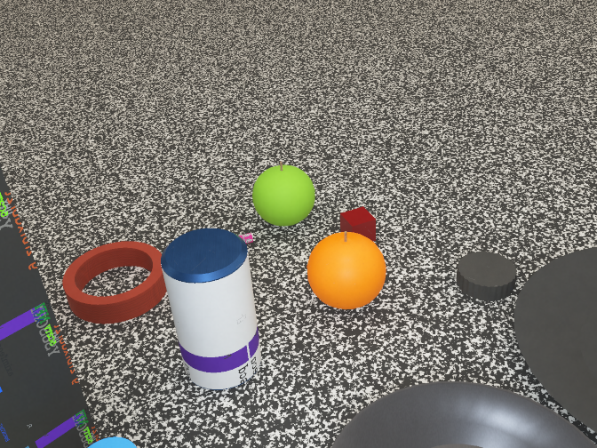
The depth of the can seen at <212, 307> is 48.1 cm.
From the viewpoint of this photo, the cube seen at <359, 222> is 67.5 cm away.
The Euclidean distance from point <529, 250> to the cap seen at <486, 276> measures 8.4 cm.
Judging by eye, the cap seen at <486, 276> is 60.9 cm from the camera.
Between point <540, 316> and point <70, 28>, the one that lies farther from the camera is point <70, 28>.
Point <524, 269> sits 64.0 cm from the camera.
The scene depth at point <529, 250> is 66.5 cm.
